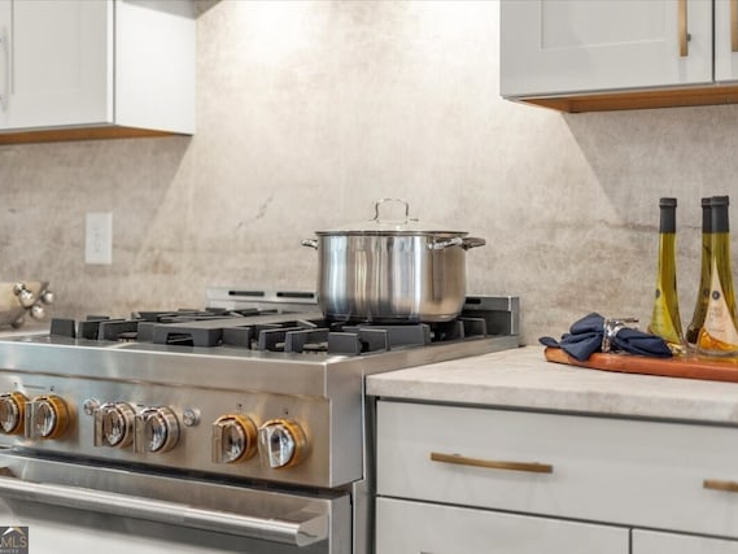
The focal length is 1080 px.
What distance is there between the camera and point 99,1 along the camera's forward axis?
8.37 ft

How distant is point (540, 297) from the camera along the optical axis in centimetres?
238

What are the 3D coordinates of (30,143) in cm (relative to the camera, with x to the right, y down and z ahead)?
(-98, -39, 311)

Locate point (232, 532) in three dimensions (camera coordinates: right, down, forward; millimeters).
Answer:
(-221, 414, 1744)

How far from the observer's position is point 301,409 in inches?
68.0

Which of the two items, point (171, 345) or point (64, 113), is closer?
point (171, 345)

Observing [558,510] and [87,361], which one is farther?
[87,361]

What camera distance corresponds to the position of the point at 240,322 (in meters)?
2.16

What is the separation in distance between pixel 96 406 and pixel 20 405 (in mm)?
185

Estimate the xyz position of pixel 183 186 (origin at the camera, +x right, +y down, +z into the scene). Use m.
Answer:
(-0.49, -0.24, 2.83)

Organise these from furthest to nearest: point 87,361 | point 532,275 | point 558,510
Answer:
point 532,275 > point 87,361 > point 558,510

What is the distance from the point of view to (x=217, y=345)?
1.96 meters

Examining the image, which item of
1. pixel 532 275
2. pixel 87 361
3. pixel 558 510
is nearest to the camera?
pixel 558 510

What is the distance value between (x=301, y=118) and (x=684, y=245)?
979mm

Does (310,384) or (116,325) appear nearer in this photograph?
(310,384)

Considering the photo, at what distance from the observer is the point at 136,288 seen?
2919mm

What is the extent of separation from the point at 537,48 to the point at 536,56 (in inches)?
0.6

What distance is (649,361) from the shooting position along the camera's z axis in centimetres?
182

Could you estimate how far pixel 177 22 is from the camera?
2752 mm

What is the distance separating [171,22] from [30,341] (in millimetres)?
1034

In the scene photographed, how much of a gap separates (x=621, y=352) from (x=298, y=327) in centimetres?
63

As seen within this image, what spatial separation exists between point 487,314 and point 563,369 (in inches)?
19.0

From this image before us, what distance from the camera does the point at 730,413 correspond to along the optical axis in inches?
59.4
